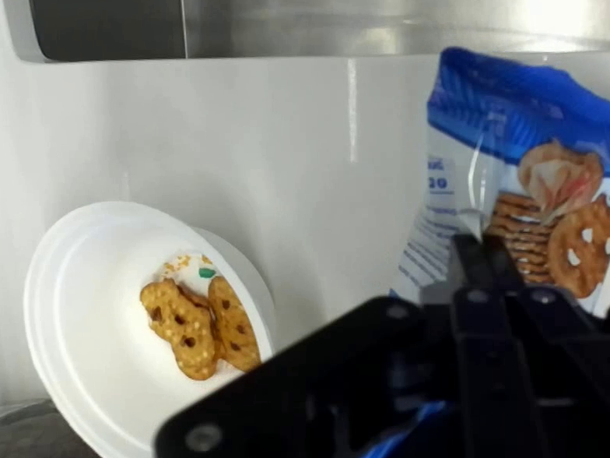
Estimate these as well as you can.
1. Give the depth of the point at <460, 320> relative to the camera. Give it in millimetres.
115 mm
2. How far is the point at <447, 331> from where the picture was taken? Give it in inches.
4.7 in
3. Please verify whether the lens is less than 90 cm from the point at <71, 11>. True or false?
True
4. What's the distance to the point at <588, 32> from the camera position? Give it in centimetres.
37.8 cm
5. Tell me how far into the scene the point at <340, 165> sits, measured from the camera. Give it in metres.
0.290 m
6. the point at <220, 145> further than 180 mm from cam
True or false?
True
